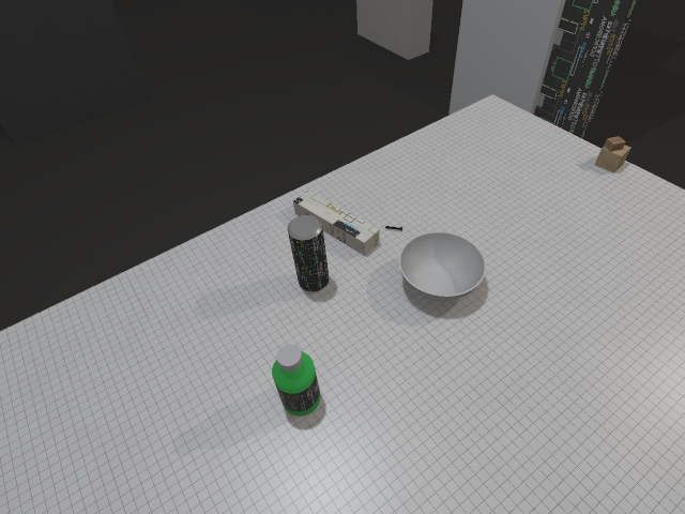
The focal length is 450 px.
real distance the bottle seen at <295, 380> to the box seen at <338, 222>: 13.6 inches
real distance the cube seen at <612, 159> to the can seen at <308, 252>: 26.0 inches
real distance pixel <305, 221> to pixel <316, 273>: 3.6 inches
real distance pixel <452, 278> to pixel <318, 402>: 11.9 inches
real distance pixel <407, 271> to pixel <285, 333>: 8.8 inches
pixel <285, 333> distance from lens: 28.1 inches
